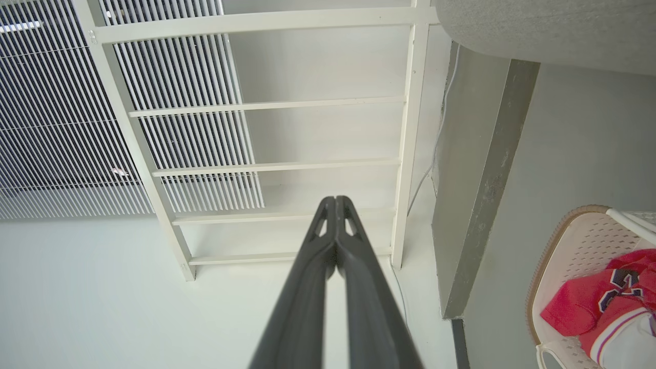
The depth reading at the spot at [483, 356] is 81 cm.
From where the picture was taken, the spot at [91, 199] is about 106 cm away.
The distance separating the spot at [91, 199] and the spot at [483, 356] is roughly 165 cm.
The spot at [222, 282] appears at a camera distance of 102 cm.
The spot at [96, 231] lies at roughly 109 cm from the camera.
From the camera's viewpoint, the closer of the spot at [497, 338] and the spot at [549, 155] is the spot at [549, 155].
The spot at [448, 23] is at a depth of 32 cm.
